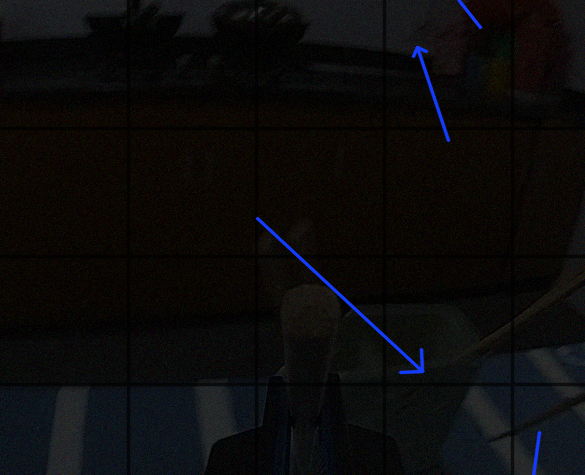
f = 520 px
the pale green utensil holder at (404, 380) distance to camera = 310mm.
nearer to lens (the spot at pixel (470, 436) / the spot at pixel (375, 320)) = The spot at pixel (375, 320).
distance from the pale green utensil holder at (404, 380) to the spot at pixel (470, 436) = 193mm.
